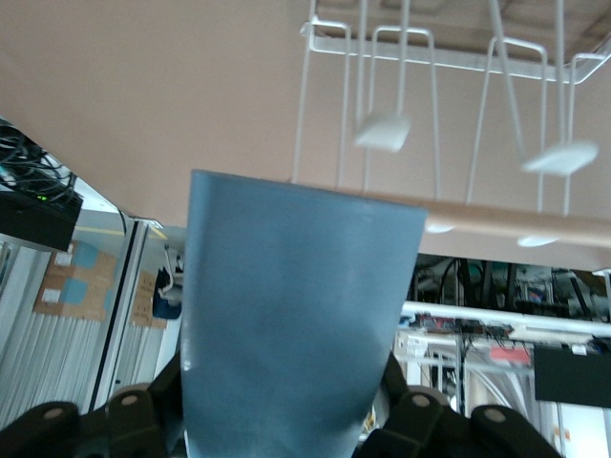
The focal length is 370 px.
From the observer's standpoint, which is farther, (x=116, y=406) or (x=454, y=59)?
(x=454, y=59)

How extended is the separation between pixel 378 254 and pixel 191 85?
353mm

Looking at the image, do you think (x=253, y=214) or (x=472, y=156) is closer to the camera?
(x=253, y=214)

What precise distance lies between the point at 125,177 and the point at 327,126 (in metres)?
0.396

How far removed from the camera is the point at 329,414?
111 millimetres

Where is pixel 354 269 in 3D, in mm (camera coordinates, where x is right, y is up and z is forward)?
(12, -10, 97)

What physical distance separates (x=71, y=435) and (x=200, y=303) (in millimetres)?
50

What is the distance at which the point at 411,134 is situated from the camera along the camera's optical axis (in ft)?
1.381

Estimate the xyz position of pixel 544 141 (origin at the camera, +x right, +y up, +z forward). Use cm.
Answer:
(25.9, 10.1, 40.3)

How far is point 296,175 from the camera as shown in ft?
1.772

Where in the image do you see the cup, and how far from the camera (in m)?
(291, 316), 0.100 m

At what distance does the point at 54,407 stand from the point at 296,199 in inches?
3.52

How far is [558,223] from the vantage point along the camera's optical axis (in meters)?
0.188

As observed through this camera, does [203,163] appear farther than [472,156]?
Yes

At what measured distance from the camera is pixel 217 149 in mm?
504

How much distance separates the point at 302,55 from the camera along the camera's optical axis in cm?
32.6

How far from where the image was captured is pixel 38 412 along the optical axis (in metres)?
0.100

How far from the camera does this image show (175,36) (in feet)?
1.049
